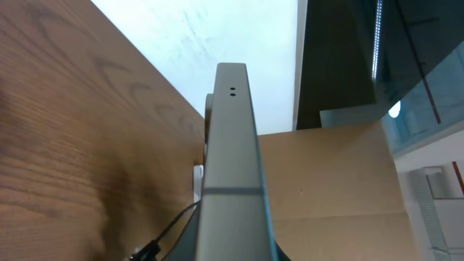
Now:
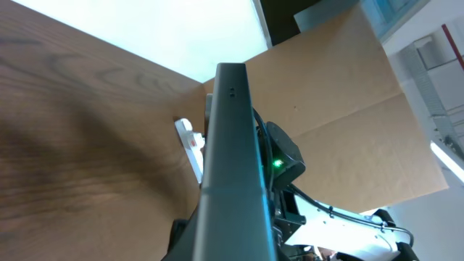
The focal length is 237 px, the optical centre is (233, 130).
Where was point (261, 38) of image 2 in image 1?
[289, 120]
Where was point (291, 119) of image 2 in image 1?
[294, 201]
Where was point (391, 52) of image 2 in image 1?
[402, 170]
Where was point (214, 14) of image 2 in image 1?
[260, 91]
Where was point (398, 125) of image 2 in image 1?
[396, 242]
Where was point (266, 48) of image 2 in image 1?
[290, 130]
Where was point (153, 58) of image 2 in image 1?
[195, 106]
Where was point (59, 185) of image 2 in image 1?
[96, 187]
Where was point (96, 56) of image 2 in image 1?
[157, 92]
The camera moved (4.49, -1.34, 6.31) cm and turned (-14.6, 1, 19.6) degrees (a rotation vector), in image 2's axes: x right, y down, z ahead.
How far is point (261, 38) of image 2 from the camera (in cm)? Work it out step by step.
Match in image 1: (289, 120)
Lens distortion: small
Without the rotation = (289, 120) rotated by (14.6, -1, -19.6) degrees = (270, 40)
Shift in x = 270 - 261 = 9 px, too small to triangulate
Depth by eye ≈ 93.8 cm
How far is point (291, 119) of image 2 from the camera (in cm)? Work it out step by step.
Match in image 1: (294, 201)
Lens distortion: small
Without the rotation = (294, 201) rotated by (14.6, -1, -19.6) degrees = (297, 117)
Shift in x = 297 - 291 = 6 px, too small to triangulate
Depth by eye ≈ 103.6 cm
